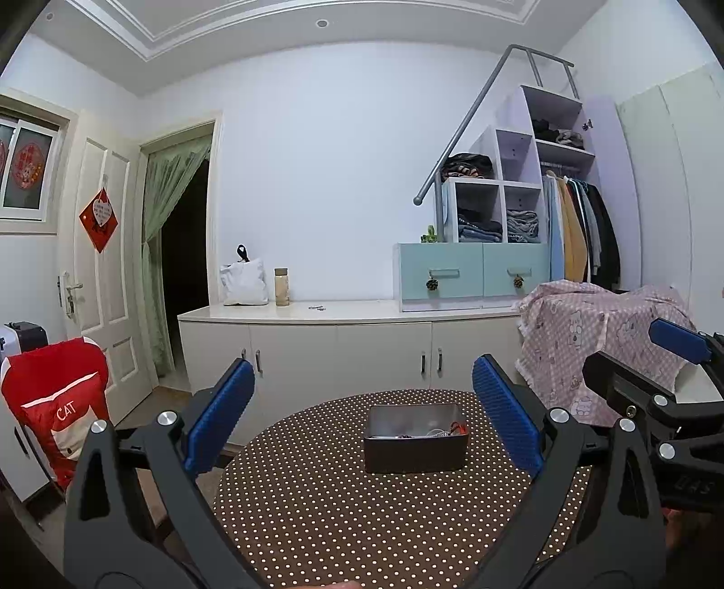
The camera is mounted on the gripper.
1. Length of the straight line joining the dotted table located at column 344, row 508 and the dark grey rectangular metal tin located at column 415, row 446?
about 0.12 m
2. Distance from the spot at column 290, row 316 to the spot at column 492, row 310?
about 0.85 m
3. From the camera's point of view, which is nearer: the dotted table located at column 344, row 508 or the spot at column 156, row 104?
the dotted table located at column 344, row 508
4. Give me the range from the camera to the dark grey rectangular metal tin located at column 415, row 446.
about 0.31 m
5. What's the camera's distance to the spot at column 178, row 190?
about 1.67 m
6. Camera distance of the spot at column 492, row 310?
about 1.09 m
